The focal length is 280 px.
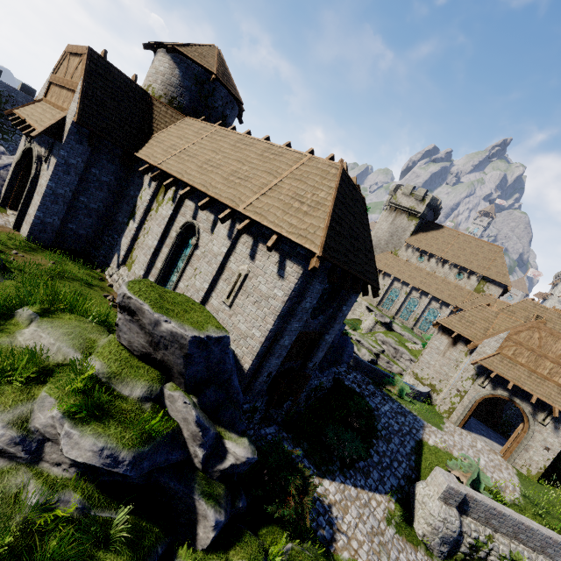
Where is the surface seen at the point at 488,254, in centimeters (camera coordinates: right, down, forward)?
(3131, -389, 4219)

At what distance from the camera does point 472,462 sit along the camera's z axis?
46.3 feet

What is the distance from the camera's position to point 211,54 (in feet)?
54.2

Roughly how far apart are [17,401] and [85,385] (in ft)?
3.51

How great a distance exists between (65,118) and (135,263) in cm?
710

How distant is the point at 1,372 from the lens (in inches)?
219

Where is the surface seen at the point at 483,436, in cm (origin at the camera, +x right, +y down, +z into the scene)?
(1542, 1182, 2131)

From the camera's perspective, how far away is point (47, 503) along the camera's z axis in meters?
5.19

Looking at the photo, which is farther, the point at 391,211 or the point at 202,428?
the point at 391,211

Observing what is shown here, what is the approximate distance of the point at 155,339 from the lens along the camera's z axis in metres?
6.58

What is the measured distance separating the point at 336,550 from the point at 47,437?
913 cm

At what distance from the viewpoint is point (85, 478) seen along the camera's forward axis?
561 centimetres

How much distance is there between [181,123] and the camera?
599 inches

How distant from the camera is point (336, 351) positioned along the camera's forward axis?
16.0 meters

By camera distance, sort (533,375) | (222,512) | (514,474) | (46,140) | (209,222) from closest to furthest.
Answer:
(222,512) → (209,222) → (46,140) → (514,474) → (533,375)

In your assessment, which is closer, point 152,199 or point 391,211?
point 152,199

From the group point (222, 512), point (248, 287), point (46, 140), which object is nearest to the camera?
point (222, 512)

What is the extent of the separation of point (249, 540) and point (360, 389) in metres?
12.2

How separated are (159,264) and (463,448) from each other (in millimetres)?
20205

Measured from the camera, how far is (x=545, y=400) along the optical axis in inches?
694

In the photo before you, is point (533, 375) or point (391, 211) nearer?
point (533, 375)

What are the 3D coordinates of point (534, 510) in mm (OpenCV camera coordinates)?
(13019, 11805, 14391)

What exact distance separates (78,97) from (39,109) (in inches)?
149
